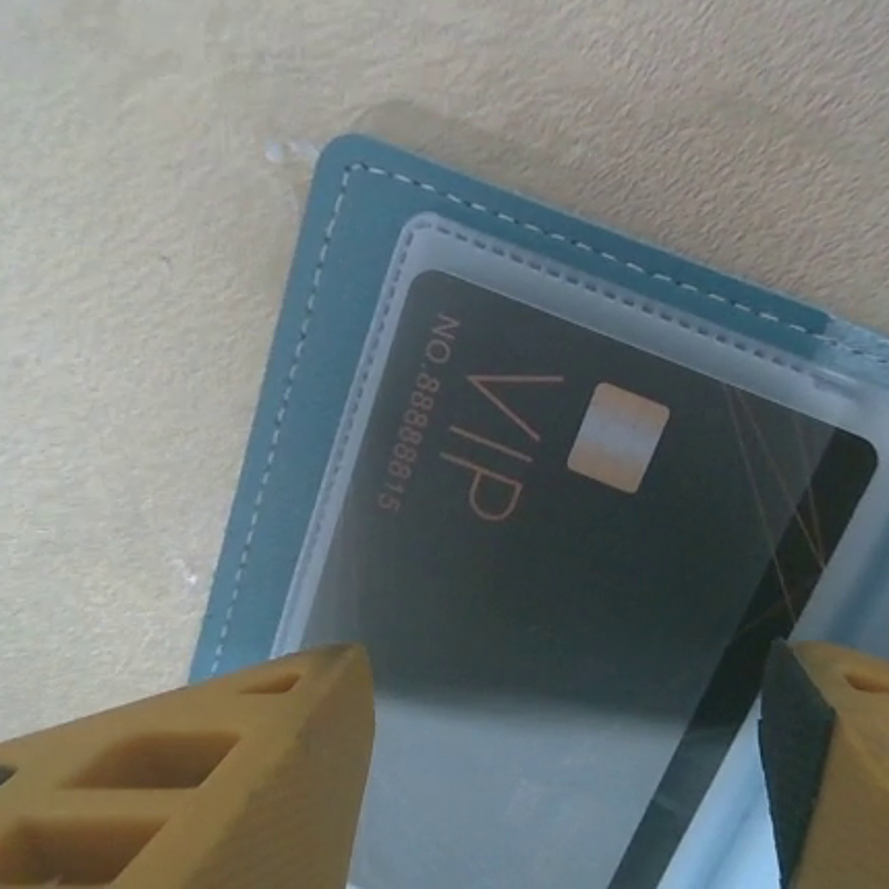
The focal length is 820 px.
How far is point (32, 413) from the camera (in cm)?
11.1
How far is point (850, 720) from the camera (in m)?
0.072
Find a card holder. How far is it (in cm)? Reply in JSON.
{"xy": [647, 407], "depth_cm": 9.4}
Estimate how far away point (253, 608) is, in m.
0.109
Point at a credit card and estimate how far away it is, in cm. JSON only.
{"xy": [587, 527], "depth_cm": 9.8}
